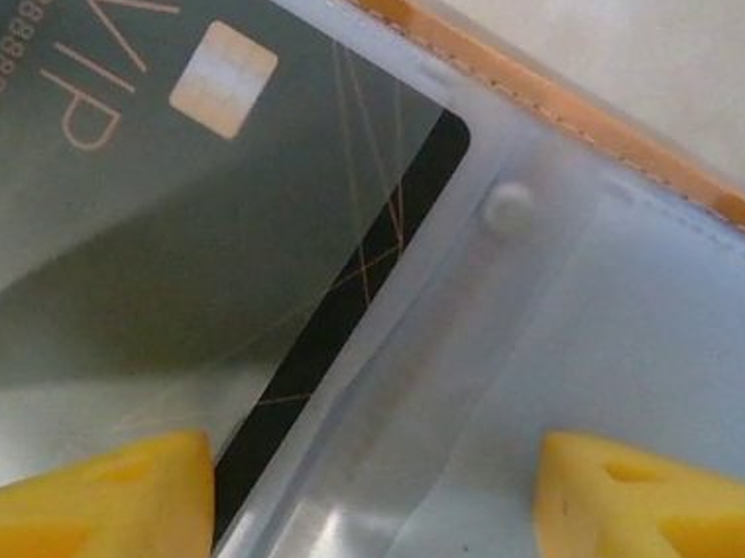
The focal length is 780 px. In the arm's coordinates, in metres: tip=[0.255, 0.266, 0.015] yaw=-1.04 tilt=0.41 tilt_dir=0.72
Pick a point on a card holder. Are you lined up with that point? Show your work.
Card holder: at (584, 283)
Going straight down, the gripper lands at: (379, 471)
Gap right in the picture ≈ 0.024 m
Gap up in the picture ≈ 0.023 m
Picture right, in the arm's axes = (cos(yaw), sin(yaw)) = (cos(-1.04), sin(-1.04)) = (0.506, -0.862)
Picture up, in the arm's axes = (-sin(yaw), cos(yaw)) = (0.862, 0.506)
Move = gap right · picture right + gap up · picture up = 0.024 · (0.506, -0.862) + 0.023 · (0.862, 0.506) = (0.032, -0.009) m
New position = tip + move = (0.255, 0.266) + (0.032, -0.009) = (0.287, 0.257) m
Length of the move = √(0.032² + (-0.009)²) = 0.033 m
Lined up (within 0.02 m)? 0.033 ≥ 0.02, so no
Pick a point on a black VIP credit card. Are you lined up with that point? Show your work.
Black VIP credit card: at (158, 195)
Going straight down, the gripper lands at: (379, 471)
Gap right in the picture ≈ -0.024 m
Gap up in the picture ≈ 0.034 m
Picture right, in the arm's axes = (cos(yaw), sin(yaw)) = (cos(-1.04), sin(-1.04)) = (0.506, -0.862)
Picture up, in the arm's axes = (-sin(yaw), cos(yaw)) = (0.862, 0.506)
Move = gap right · picture right + gap up · picture up = -0.024 · (0.506, -0.862) + 0.034 · (0.862, 0.506) = (0.017, 0.038) m
New position = tip + move = (0.255, 0.266) + (0.017, 0.038) = (0.272, 0.304) m
Length of the move = √(0.017² + 0.038²) = 0.042 m
Lined up (within 0.02 m)? 0.042 ≥ 0.02, so no
